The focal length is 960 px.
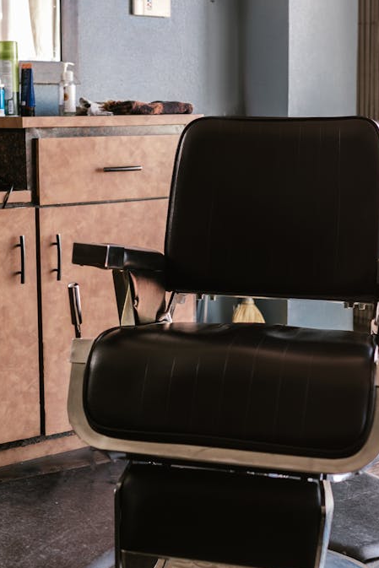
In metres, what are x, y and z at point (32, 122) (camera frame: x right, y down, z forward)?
(-0.46, -0.47, 2.80)

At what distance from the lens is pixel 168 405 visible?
1.68 metres

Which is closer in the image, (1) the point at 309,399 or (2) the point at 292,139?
(1) the point at 309,399

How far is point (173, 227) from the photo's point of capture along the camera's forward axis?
2194 millimetres

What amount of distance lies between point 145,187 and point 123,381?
1448 millimetres

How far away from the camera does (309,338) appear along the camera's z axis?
1788 millimetres

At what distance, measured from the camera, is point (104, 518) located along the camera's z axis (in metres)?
2.53

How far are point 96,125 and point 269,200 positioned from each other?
0.97 meters

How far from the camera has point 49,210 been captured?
287 centimetres

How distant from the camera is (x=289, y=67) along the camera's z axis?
3.70 metres

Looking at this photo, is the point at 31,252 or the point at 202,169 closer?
the point at 202,169

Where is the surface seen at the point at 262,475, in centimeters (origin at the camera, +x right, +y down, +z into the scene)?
(14, 36, 179)

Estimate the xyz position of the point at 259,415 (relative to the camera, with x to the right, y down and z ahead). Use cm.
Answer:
(12, 23, 165)

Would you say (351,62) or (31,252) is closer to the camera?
(31,252)

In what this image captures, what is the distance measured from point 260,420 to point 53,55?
2.12 m

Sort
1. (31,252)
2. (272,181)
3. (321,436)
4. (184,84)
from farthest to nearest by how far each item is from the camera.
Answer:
1. (184,84)
2. (31,252)
3. (272,181)
4. (321,436)

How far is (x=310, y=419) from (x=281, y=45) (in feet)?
7.82

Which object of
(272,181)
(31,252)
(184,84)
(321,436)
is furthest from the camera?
(184,84)

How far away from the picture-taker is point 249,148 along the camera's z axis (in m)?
2.17

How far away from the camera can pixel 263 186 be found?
84.8 inches

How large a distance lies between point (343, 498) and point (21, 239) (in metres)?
1.19

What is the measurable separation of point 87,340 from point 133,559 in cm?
43

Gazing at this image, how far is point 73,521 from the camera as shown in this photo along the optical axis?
2.51 m
